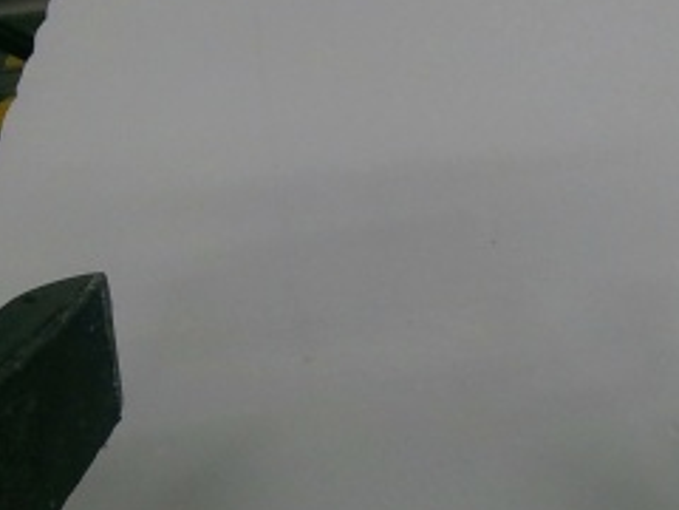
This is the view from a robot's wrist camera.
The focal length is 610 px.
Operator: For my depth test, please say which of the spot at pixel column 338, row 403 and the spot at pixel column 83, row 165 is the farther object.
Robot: The farther one is the spot at pixel column 83, row 165.
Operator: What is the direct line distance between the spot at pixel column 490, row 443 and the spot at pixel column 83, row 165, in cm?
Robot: About 12.9 cm, straight-line.
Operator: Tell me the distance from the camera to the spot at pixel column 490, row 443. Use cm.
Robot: Estimated at 11.5 cm.
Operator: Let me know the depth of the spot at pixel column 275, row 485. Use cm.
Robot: 11.4 cm from the camera.
